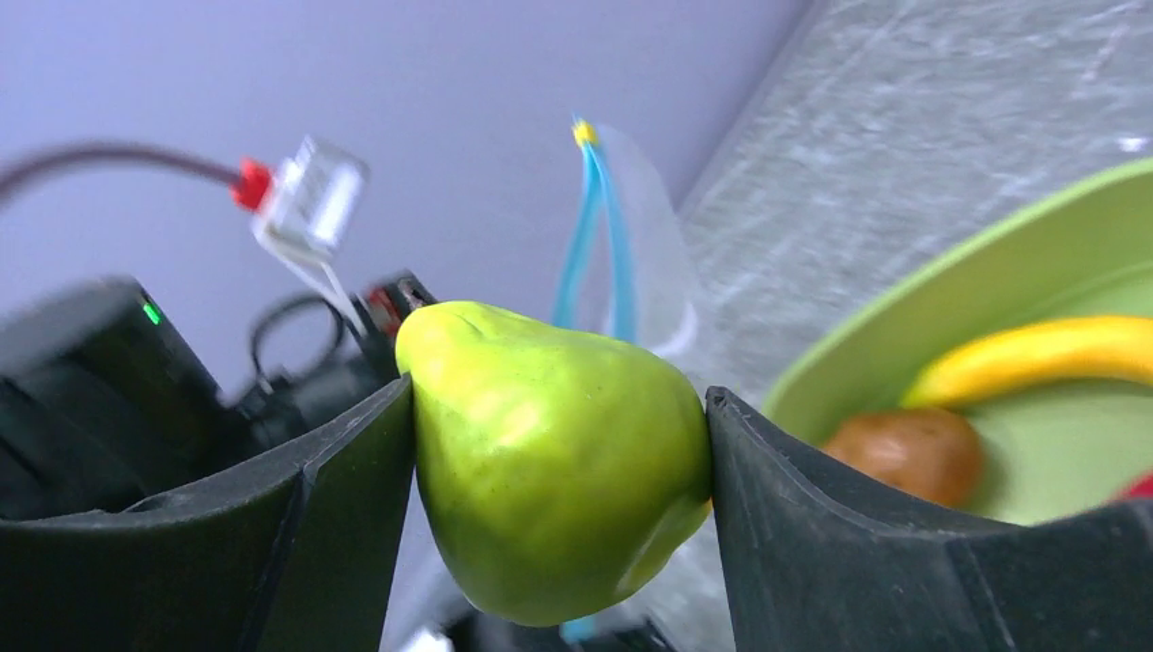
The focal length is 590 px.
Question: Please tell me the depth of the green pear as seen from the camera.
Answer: The green pear sits about 113 mm away.

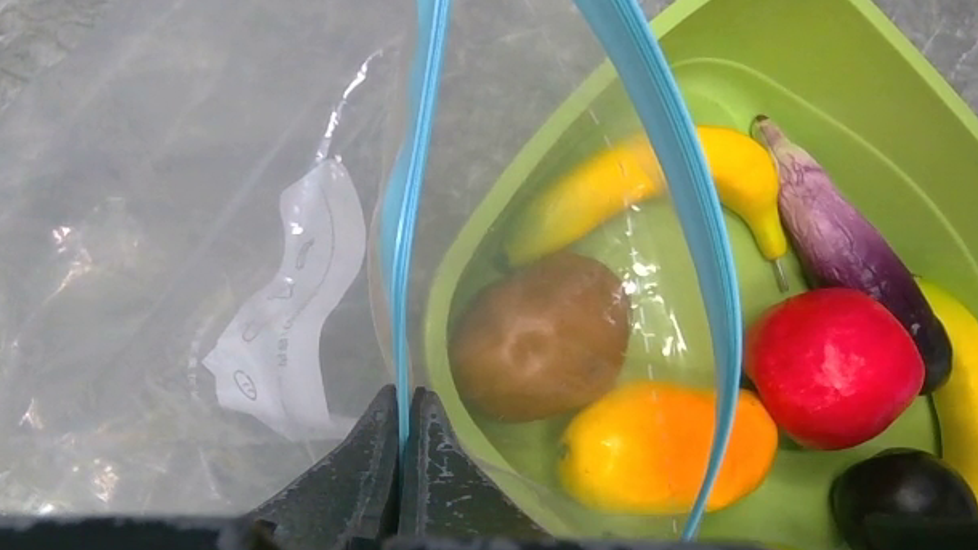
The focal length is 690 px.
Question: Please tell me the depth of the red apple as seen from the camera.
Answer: The red apple sits about 308 mm away.

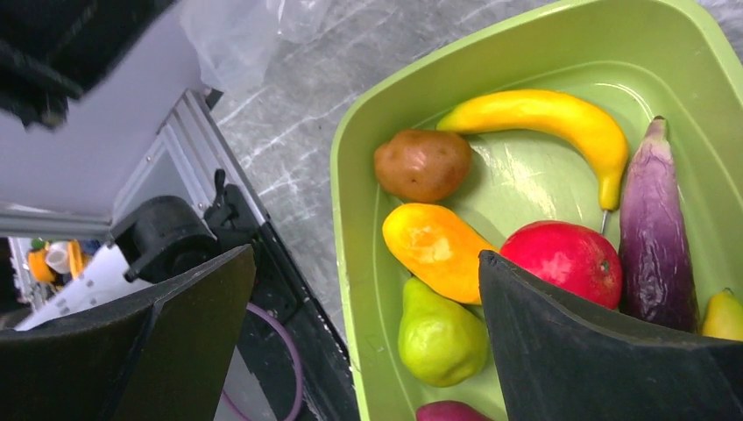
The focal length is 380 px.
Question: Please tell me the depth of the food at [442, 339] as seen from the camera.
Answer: The food at [442, 339] sits about 278 mm away.

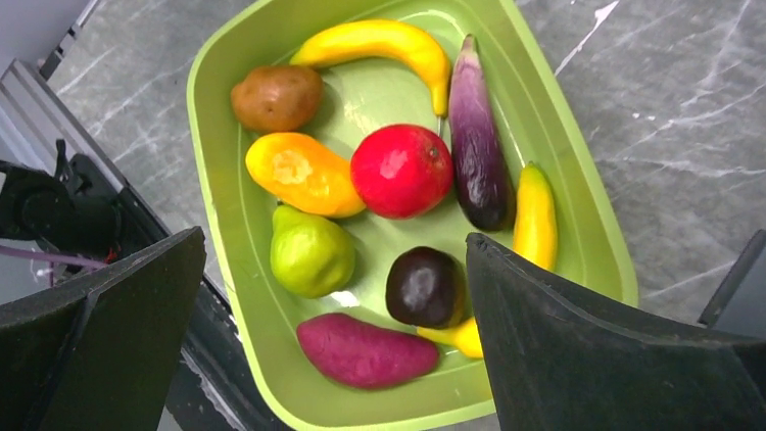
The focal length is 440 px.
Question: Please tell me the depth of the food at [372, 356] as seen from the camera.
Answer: The food at [372, 356] sits about 344 mm away.

